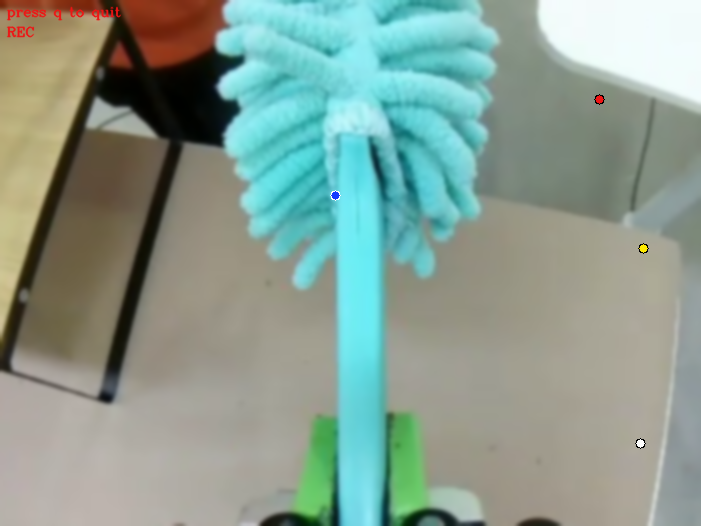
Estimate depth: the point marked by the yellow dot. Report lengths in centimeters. 46.9
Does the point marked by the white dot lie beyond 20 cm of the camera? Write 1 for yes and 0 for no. 1
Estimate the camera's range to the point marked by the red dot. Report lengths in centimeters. 150.5
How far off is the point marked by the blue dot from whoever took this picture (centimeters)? 13.7
